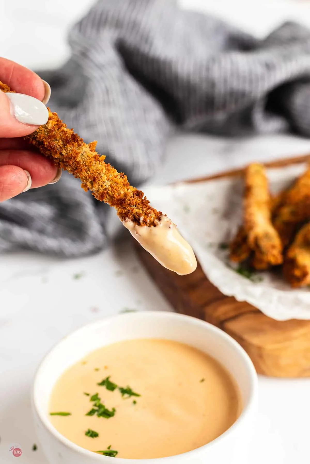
<question>Looking at this photo, is the fried asparagus spear at [260, 218] farther from the camera than the creamy dipping sauce at [161, 405]?</question>
<answer>Yes.</answer>
<question>Is pixel [40, 203] nearer than 85 cm to the camera or not?</question>
<answer>Yes.</answer>
<question>What's the range from the camera to pixel [81, 386]?</question>
<answer>Around 33.5 cm.</answer>
<question>Tell me if pixel [103, 134] is beyond 20 cm from the camera.</question>
<answer>Yes.</answer>
